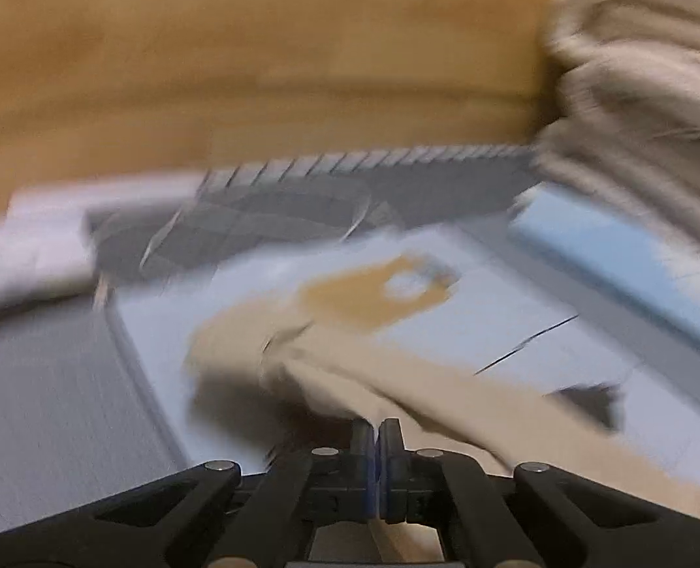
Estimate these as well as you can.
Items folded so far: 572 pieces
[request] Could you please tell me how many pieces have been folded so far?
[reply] 572 pieces
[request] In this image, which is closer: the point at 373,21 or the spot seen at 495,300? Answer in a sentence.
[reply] Weighing the point at 373,21 against the spot seen at 495,300 for camera distance, the nearer is the spot seen at 495,300.
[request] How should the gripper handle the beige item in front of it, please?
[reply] Please pinch it gently and lift it slowly so that it doesn't snag or drag other things along.
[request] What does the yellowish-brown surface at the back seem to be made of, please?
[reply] It seems to be made of wood, or something with a wood-like finish.
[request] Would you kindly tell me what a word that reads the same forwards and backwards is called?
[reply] A palindrome
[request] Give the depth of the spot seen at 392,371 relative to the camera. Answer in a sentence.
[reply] Seen from the camera, the spot seen at 392,371 lies at a depth of 27.3 cm.
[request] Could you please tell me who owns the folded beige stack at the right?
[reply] I'm afraid the photo can't tell me who owns it.
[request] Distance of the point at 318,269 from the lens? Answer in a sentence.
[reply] Looking through the camera, the point at 318,269 is about 39.3 cm away.
